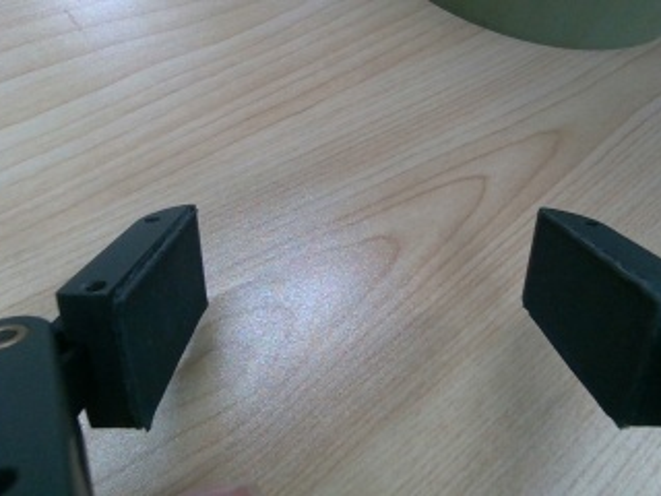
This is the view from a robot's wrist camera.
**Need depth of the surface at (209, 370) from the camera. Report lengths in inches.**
Estimated at 4.3 inches.

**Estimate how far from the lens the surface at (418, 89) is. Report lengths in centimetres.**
The surface at (418, 89) sits about 16.2 centimetres away.

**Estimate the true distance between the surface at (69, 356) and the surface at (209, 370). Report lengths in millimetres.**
About 45 millimetres apart.

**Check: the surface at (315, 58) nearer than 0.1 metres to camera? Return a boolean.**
false

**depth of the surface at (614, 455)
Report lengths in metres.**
That's 0.106 metres.

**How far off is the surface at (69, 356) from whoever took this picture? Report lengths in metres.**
0.067 metres from the camera.

